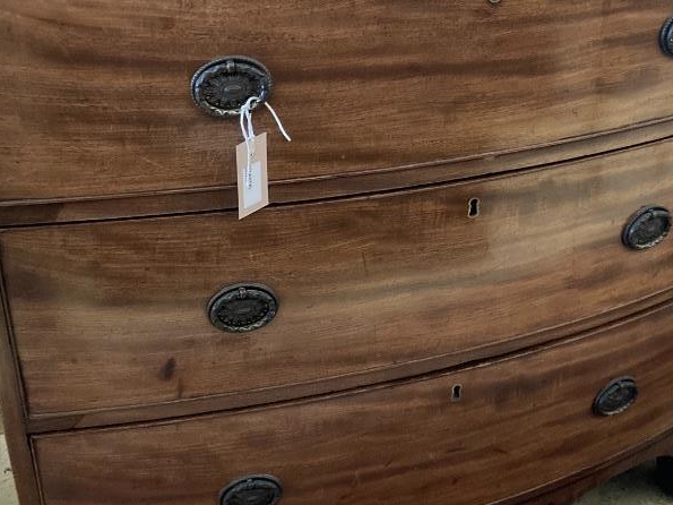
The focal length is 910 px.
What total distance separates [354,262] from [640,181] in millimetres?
406

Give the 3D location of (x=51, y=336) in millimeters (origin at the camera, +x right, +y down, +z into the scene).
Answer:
(-309, 91, 988)

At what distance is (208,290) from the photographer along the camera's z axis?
3.33 ft

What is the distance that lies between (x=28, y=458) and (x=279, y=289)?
1.16 ft

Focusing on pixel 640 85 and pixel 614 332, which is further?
pixel 614 332

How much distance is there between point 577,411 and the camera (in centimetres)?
135

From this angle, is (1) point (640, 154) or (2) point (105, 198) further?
(1) point (640, 154)

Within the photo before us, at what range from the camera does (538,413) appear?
4.28ft

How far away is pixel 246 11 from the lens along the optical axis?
858 mm

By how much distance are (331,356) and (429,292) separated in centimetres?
14

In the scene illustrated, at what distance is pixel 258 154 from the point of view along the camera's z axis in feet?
3.04

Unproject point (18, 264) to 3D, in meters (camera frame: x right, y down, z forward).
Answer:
(-0.33, 0.01, 0.93)

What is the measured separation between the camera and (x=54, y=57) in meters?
0.83

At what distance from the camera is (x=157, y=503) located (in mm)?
1150

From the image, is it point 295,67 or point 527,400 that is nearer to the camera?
point 295,67

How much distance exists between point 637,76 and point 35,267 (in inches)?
28.3

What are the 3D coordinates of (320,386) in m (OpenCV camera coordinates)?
(-0.02, 0.17, 1.13)

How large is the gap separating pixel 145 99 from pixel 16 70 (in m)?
0.12

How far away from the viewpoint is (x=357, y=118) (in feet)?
3.13

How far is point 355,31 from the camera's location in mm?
905

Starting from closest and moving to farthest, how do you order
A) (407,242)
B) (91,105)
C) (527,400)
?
(91,105) → (407,242) → (527,400)

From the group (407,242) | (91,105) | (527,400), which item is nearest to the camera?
(91,105)

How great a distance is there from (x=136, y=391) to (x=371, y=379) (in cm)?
29
